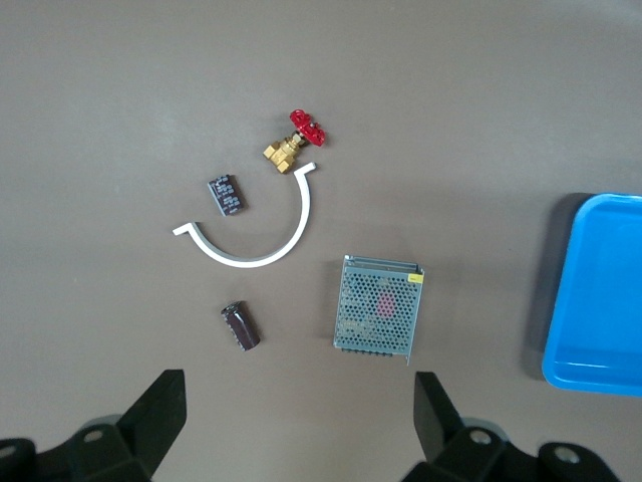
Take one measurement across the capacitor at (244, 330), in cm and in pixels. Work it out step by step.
Physical span ≈ 6.6 cm
Edge pixels: (231, 303), (253, 347)
Span in the image = sqrt((253 - 231)^2 + (347 - 303)^2) = 49 px
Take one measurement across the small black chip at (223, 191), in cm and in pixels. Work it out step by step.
Physical span ≈ 4.9 cm
Edge pixels: (217, 177), (234, 213)
Span in the image = sqrt((234 - 217)^2 + (213 - 177)^2) = 40 px
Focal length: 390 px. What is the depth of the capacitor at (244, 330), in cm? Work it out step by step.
Distance = focal length * physical span / span in the image = 390 * 6.6 / 49 = 52.5 cm
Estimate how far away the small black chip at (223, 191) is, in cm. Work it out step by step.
Distance = focal length * physical span / span in the image = 390 * 4.9 / 40 = 47.8 cm
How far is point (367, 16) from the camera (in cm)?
46.2
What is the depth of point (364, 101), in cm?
48.2
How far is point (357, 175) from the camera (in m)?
0.500
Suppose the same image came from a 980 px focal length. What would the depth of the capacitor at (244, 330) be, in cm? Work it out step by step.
Distance = focal length * physical span / span in the image = 980 * 6.6 / 49 = 132.0 cm
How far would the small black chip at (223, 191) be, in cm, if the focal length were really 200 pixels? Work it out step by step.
Distance = focal length * physical span / span in the image = 200 * 4.9 / 40 = 24.5 cm
